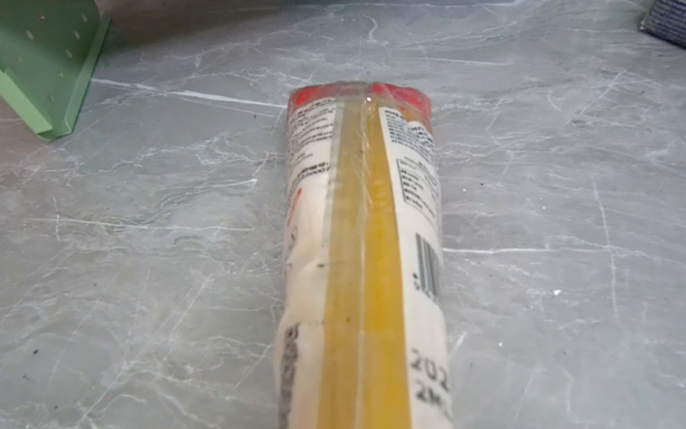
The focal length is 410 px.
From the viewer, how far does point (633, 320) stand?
0.17 metres

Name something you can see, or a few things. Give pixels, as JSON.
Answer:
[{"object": "red-ended clear pack", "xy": [361, 288]}]

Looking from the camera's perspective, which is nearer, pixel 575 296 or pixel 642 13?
pixel 575 296

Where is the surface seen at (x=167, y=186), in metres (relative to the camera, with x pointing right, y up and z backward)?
(-0.110, 0.015, -0.267)

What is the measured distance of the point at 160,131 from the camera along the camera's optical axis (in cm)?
30.4

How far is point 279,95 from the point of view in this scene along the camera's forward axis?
308 mm

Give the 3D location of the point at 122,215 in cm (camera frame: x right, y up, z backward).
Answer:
(-13.4, -0.2, -25.8)

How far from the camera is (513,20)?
0.32m

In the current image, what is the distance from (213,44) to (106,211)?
0.574 feet

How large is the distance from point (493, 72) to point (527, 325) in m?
0.17

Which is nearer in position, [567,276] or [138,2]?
[567,276]

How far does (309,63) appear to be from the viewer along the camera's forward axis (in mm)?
328

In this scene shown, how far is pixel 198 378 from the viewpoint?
7.21 inches

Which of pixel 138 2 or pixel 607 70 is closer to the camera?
pixel 607 70

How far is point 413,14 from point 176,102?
19.8 centimetres

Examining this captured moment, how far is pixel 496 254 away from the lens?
0.20 meters

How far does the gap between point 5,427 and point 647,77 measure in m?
0.39

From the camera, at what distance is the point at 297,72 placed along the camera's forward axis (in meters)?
0.32
